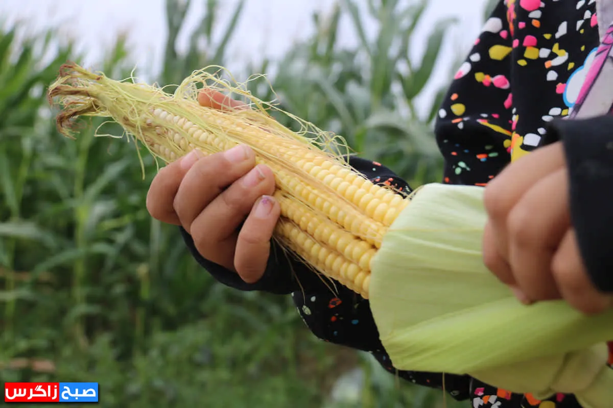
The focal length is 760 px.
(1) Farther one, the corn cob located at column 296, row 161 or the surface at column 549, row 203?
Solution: the corn cob located at column 296, row 161
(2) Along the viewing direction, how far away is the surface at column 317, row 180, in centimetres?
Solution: 31.7 cm
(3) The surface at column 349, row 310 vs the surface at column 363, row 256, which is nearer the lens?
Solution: the surface at column 363, row 256
